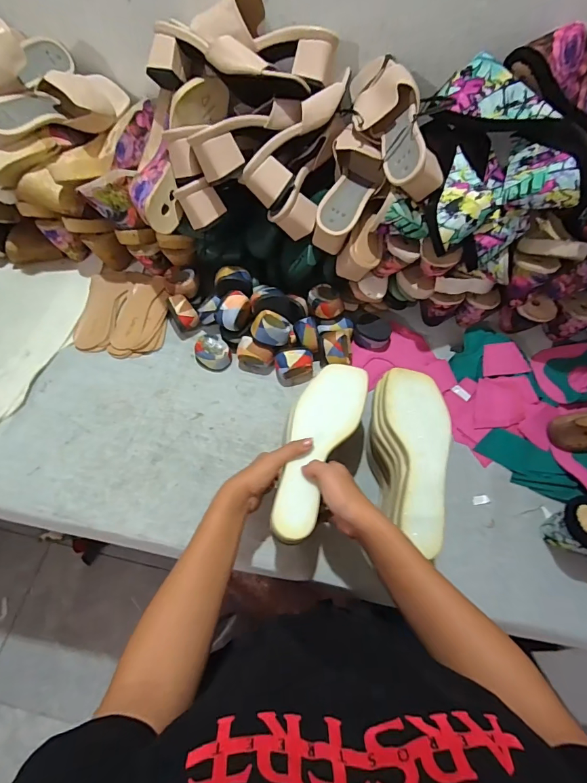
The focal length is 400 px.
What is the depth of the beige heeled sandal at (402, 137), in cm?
55.6
